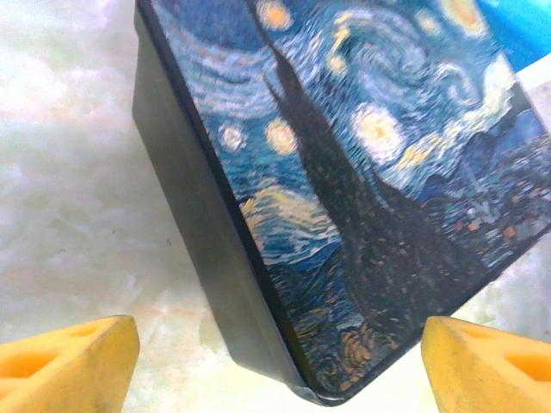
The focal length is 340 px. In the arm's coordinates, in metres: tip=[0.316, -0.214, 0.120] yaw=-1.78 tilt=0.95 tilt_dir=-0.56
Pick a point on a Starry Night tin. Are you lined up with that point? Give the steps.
Starry Night tin: at (344, 172)
Where the gripper would land if lowered vertically: (197, 321)
Error right in the image ≈ 0.039 m
Error up in the image ≈ 0.059 m
Image right, in the arm's axes = (cos(yaw), sin(yaw)) = (cos(-1.78), sin(-1.78)) = (-0.208, -0.978)
Image up, in the arm's axes = (-sin(yaw), cos(yaw)) = (0.978, -0.208)
Move = error right · image right + error up · image up = 0.039 · (-0.208, -0.978) + 0.059 · (0.978, -0.208) = (0.050, -0.050) m
Target = tip + move = (0.316, -0.214) + (0.050, -0.050) = (0.366, -0.264) m
Distance to move = √(0.050² + (-0.050)²) = 0.071 m
Lined up (within 0.02 m)? 0.071 ≥ 0.02, so no
